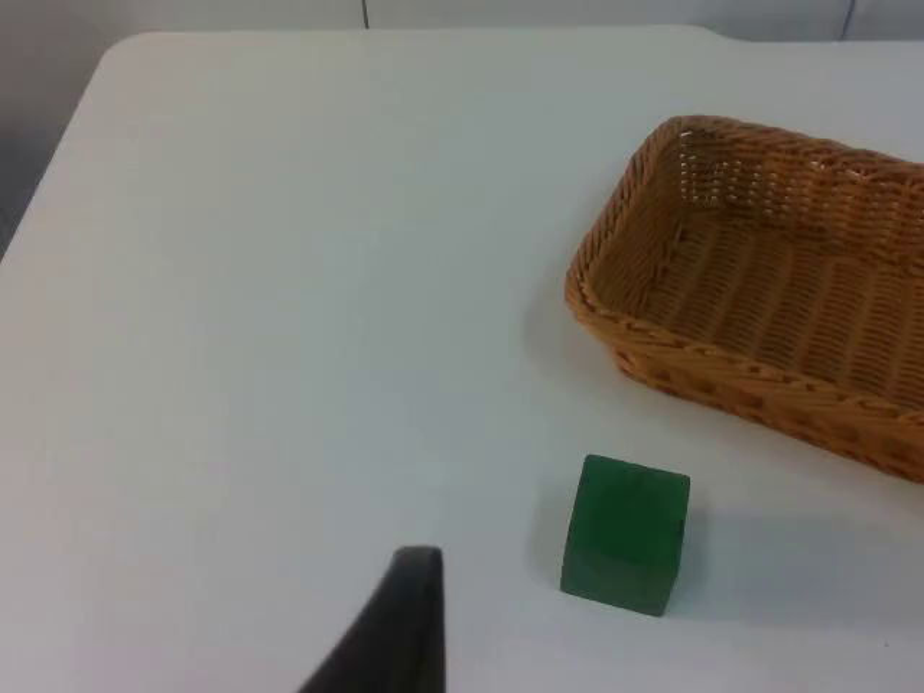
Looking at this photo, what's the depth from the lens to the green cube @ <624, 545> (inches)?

14.8

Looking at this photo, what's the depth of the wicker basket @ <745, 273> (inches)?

21.0

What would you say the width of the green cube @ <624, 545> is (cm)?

4.7

